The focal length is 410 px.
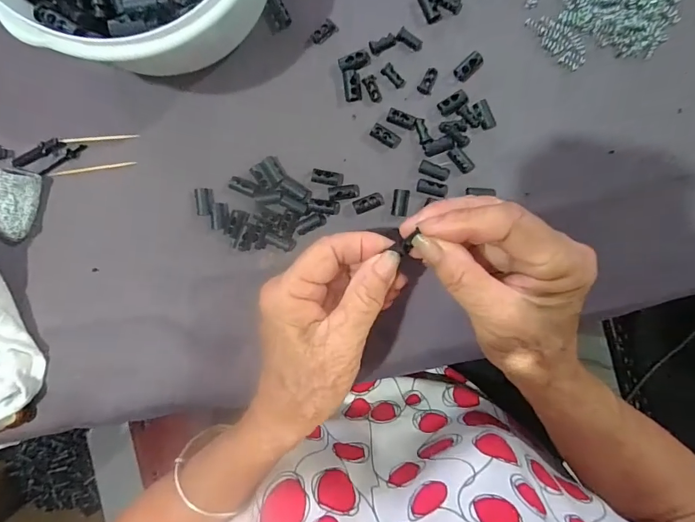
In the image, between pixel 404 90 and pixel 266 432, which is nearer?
pixel 266 432

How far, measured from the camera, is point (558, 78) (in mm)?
269

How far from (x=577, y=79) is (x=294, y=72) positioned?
0.188 metres

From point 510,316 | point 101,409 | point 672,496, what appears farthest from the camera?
point 101,409

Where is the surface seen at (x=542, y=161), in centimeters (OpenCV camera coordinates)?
(13.2, -6.8, 27.9)

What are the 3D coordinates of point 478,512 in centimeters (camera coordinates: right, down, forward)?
(6.7, 13.0, 21.6)

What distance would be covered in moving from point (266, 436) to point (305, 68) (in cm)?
22.9

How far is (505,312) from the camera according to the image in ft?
0.662

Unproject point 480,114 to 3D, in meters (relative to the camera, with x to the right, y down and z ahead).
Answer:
(0.087, -0.097, 0.269)

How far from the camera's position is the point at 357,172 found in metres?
0.279

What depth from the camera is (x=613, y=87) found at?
0.273 meters

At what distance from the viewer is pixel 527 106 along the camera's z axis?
0.898ft

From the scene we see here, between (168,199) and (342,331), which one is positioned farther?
(168,199)

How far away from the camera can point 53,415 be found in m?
0.295

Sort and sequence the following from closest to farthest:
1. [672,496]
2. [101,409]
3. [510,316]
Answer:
[510,316], [672,496], [101,409]

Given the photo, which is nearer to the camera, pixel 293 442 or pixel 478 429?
pixel 293 442

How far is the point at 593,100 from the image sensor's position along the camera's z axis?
274 mm

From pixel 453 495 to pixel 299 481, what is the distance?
0.087m

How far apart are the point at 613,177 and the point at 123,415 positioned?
38.7 cm

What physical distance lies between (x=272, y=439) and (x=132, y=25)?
9.02 inches

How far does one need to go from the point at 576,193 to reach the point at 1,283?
397 millimetres

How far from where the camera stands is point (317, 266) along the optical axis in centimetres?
21.9

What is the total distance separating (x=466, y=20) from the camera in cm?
26.4
